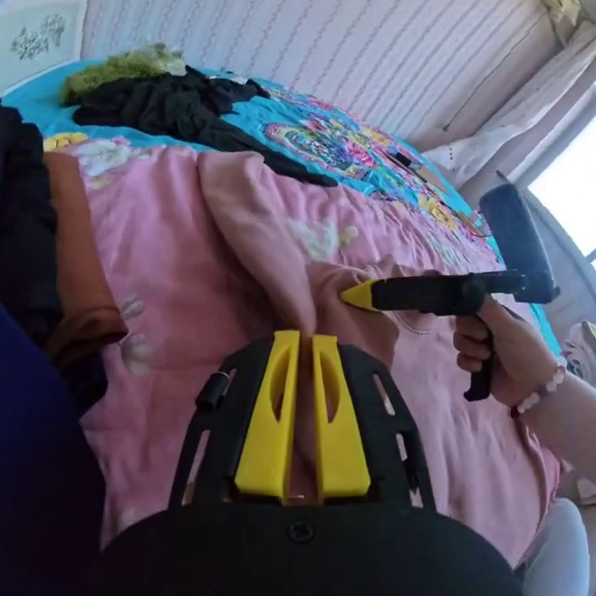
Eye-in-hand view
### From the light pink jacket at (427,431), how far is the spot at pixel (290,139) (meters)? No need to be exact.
0.72 m.

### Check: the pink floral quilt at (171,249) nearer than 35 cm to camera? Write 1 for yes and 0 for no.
1

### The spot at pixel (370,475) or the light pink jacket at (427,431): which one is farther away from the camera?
The light pink jacket at (427,431).

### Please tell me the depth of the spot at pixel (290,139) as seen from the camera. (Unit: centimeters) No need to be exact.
63 cm.

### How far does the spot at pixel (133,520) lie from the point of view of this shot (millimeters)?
107 mm.

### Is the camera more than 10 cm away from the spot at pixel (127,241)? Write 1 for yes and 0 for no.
1

